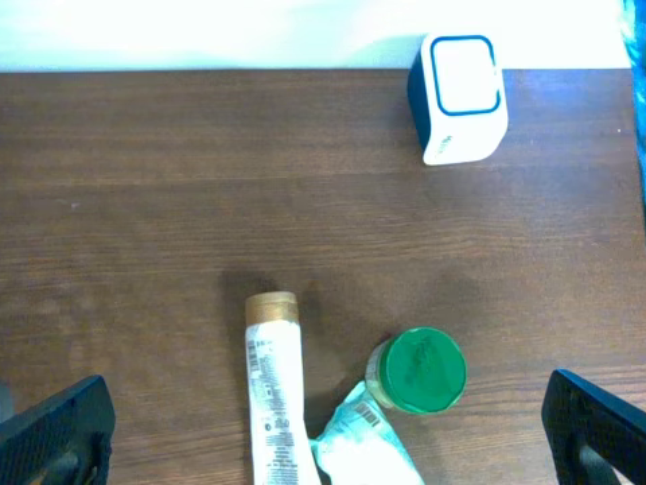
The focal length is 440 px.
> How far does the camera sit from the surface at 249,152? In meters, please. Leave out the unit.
0.487
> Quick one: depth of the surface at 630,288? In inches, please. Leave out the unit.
18.8
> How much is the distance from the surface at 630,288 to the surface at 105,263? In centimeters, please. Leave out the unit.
55.9
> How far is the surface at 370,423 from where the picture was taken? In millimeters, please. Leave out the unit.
368
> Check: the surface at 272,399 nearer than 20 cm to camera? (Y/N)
N.
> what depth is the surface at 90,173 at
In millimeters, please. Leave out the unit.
459
